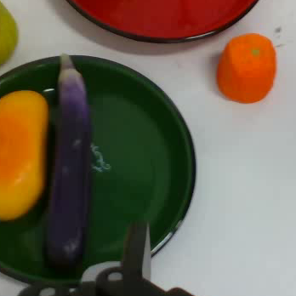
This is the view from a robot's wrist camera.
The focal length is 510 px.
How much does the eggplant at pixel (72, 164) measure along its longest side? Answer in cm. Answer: 18.2
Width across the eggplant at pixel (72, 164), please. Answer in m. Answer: 0.032
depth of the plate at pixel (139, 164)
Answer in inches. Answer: 19.4
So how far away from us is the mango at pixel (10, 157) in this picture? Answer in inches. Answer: 17.3
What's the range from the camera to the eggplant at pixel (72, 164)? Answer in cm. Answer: 44.6
